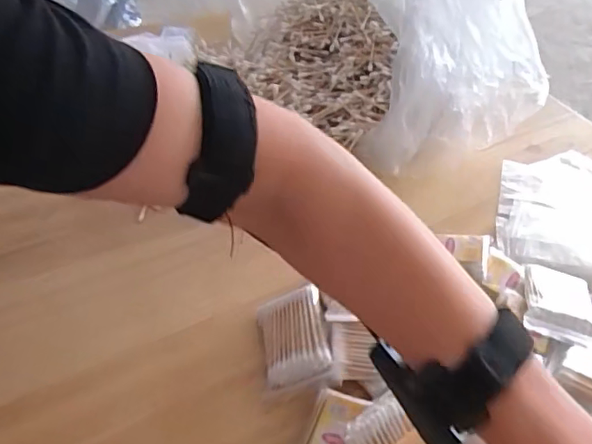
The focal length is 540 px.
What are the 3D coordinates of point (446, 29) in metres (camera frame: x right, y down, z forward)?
(0.147, -0.188, 0.518)

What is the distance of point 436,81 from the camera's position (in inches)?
20.74

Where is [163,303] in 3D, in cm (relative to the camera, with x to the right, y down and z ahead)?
(-11.3, 7.0, 46.8)

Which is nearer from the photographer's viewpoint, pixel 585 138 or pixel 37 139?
pixel 37 139

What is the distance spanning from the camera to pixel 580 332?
0.41 m

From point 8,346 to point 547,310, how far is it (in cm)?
43.2

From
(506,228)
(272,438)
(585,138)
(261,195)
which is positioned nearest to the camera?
(261,195)

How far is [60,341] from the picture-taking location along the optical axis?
17.42 inches

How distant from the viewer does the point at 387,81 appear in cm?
61.7

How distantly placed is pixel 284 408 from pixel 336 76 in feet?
1.30

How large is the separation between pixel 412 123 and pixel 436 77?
0.163 feet

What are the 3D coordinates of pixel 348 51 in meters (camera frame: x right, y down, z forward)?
(0.066, -0.211, 0.661)

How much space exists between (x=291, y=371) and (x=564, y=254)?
296 mm

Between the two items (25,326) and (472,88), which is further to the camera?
(472,88)

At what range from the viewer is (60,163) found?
212 mm

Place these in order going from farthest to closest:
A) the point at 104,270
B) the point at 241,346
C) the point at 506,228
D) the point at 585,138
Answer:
the point at 585,138 → the point at 506,228 → the point at 104,270 → the point at 241,346

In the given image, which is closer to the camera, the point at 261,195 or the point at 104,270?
the point at 261,195

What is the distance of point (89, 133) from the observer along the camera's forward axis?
0.682 feet

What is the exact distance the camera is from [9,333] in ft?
1.46

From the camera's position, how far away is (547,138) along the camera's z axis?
2.235 ft

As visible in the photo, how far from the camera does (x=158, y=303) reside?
467mm

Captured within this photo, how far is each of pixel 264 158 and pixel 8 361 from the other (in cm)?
31.0

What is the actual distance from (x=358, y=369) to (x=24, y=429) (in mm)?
243
